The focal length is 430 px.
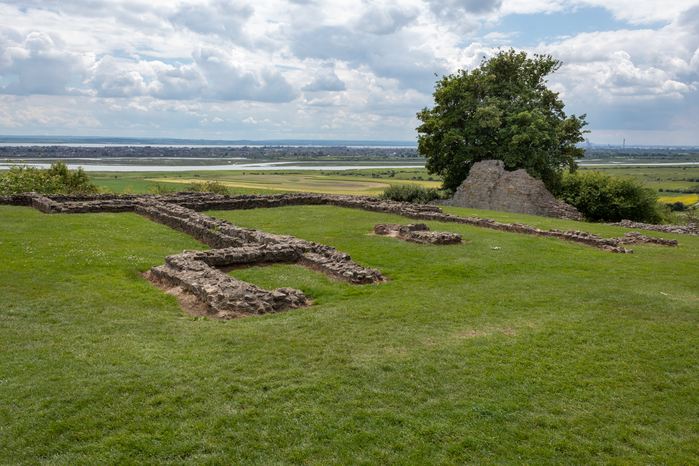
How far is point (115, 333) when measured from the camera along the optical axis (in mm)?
8981

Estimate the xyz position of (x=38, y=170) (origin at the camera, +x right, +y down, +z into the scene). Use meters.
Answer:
(-31.85, -6.36, 43.14)

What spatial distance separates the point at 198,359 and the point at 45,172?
154 feet

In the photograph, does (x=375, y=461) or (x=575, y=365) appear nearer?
(x=375, y=461)

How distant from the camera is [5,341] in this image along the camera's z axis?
26.8 ft

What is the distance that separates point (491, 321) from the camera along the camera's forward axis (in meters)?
9.90

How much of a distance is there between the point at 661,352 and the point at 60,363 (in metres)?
11.0

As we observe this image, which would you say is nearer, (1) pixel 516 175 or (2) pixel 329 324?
(2) pixel 329 324

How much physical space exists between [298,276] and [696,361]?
10053 millimetres

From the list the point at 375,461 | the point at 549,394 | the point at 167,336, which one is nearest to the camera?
the point at 375,461

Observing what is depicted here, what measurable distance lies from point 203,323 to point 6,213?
21.7m

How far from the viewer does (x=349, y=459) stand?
207 inches

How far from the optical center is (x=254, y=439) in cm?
559

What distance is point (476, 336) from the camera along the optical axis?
9.02 metres

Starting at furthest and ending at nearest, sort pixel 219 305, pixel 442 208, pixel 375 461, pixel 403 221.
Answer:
1. pixel 442 208
2. pixel 403 221
3. pixel 219 305
4. pixel 375 461

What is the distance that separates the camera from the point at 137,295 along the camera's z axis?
1171 centimetres

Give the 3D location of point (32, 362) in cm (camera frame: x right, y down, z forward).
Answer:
(-553, 227, 736)

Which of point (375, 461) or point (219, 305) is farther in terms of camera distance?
point (219, 305)

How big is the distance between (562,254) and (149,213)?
2360 centimetres

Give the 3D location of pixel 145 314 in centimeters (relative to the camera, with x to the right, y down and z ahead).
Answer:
(-500, 198, 1035)

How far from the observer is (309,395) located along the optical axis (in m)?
6.66

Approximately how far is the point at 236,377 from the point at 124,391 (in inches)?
67.0

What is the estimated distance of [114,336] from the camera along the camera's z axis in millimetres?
8795
